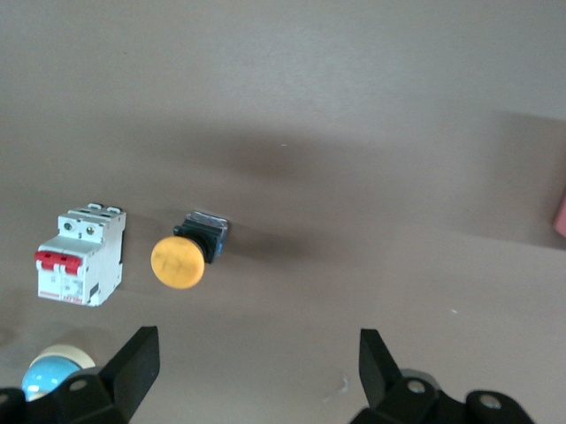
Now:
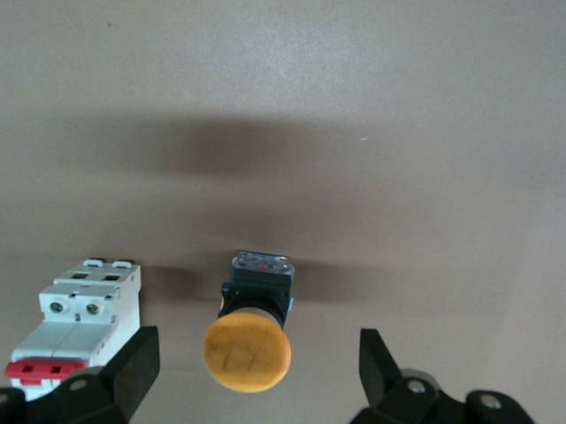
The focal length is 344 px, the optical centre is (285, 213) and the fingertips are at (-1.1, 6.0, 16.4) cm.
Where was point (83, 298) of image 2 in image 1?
[85, 223]
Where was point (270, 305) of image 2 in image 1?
[201, 242]
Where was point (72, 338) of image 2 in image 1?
[75, 246]
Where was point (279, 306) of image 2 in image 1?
[207, 244]
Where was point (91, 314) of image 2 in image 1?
[89, 234]
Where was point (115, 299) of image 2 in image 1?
[105, 227]
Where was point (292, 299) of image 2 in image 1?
[221, 244]
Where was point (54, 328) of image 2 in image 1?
[65, 239]
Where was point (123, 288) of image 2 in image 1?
[112, 223]
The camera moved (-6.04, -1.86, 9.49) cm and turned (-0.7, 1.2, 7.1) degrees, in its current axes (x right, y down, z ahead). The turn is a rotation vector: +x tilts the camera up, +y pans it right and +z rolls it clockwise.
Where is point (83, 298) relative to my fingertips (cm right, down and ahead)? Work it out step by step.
Match in image 1: (85, 223)
Lens distortion: small
Corrected for the turn = (85, 223) rotated by (0.7, -1.2, -7.1) degrees = (78, 244)
Disparity in y = 244 - 298 = -54 px
Pixels from centre = 244 - 213 = 31 px
Depth = (focal length * move down - pixels from centre * move ahead) / disparity = (344 * (-1.86) - 31 * 9.49) / (-54) = (-639.84 - 294.19) / (-54) = -934.03 / (-54) = 17.3 cm
Right of the camera = (x - centre x) * depth / focal length = (83 - 285) * 17.3 / 344 = -10.2 cm
Down from the camera = (y - centre y) * depth / focal length = (298 - 213) * 17.3 / 344 = 4.3 cm
From the fingertips = (right, down, depth) - fingertips = (-10.2, 4.3, 17.3) - (-1.1, 6.0, 16.4) = (-9.1, -1.7, 0.9) cm
Between the fingers? no
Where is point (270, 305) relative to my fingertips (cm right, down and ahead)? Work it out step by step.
Match in image 1: (201, 242)
Lens distortion: small
Corrected for the turn = (201, 242) rotated by (0.7, -1.2, -7.1) degrees = (197, 249)
Disparity in x = 197 - 270 = -73 px
Pixels from centre = 197 - 285 = -88 px
Depth = (focal length * move right - pixels from centre * move ahead) / disparity = (344 * (-6.04) - (-88) * 9.49) / (-73) = (-2077.76 - (-835.12)) / (-73) = -1242.64 / (-73) = 17.0 cm
Right of the camera = (x - centre x) * depth / focal length = (270 - 285) * 17.0 / 344 = -0.7 cm
Down from the camera = (y - centre y) * depth / focal length = (305 - 213) * 17.0 / 344 = 4.5 cm
From the fingertips = (right, down, depth) - fingertips = (-0.7, 4.5, 17.0) - (-1.1, 6.0, 16.4) = (0.4, -1.5, 0.6) cm
Between the fingers? maybe
